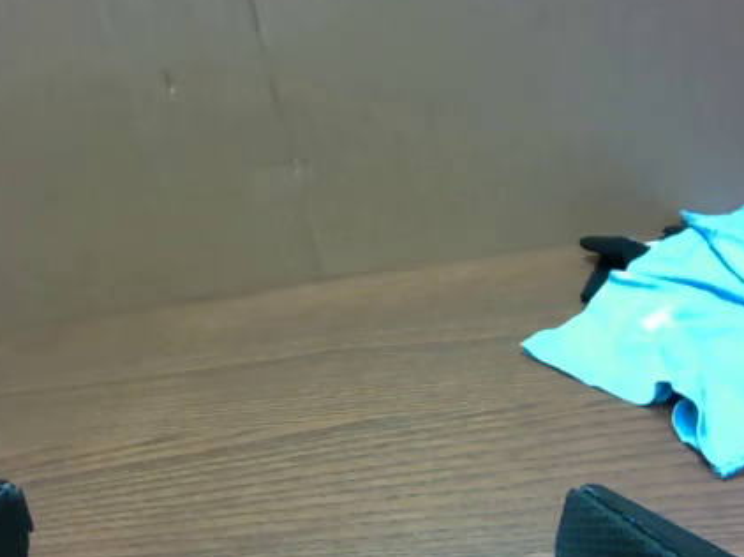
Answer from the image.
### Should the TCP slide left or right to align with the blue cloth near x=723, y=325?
right

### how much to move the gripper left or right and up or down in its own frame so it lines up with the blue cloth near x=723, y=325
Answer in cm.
right: 28.6 / down: 9.9

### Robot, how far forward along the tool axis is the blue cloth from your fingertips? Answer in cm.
27.0

